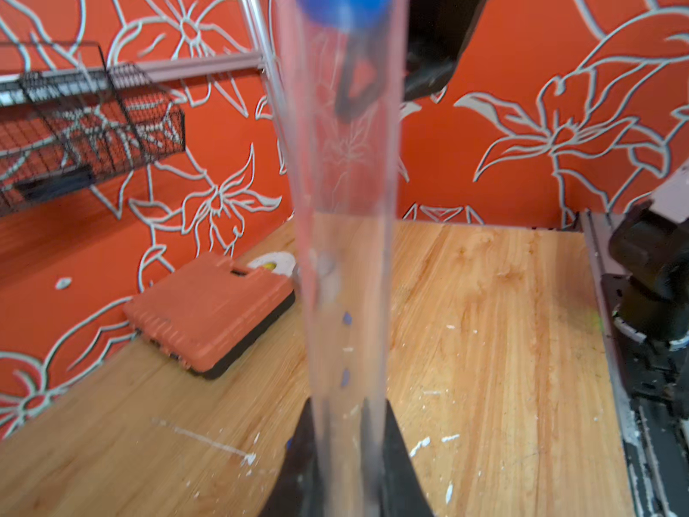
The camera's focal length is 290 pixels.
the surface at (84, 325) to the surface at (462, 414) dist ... 61.4 cm
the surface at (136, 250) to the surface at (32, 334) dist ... 18.1 cm
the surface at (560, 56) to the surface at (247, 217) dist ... 74.7 cm
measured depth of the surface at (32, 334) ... 46.9 cm
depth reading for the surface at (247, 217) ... 79.0 cm
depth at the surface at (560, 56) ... 49.1 cm
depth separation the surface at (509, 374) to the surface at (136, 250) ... 22.6 cm
